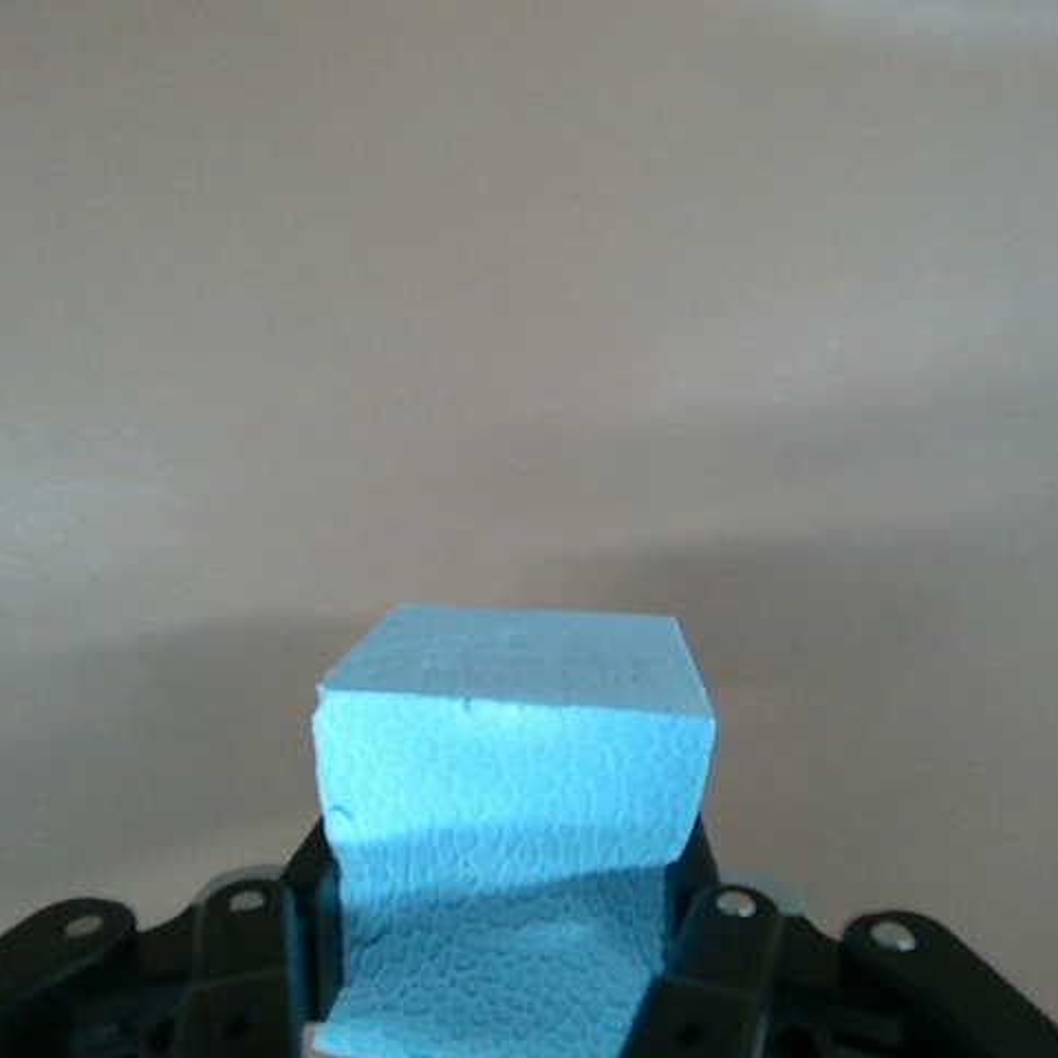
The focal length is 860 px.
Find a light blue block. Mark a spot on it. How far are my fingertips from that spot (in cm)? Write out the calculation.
Where the fingertips would meet: pixel (515, 861), depth ≈ 16.4 cm
Light blue block: pixel (514, 754), depth ≈ 12.7 cm
Forward = object depth − fingertip depth = 12.7 − 16.4 = -3.7 cm
Right of the fingertips ≈ 0.2 cm
Down from the fingertips ≈ -3.0 cm
Straight-line distance = √(forward² + right² + down²) = √((-3.7)² + 0.2² + (-3.0)²) = 4.8 cm
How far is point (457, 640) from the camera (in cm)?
15.9
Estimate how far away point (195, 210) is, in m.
0.288
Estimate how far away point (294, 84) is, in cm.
29.1
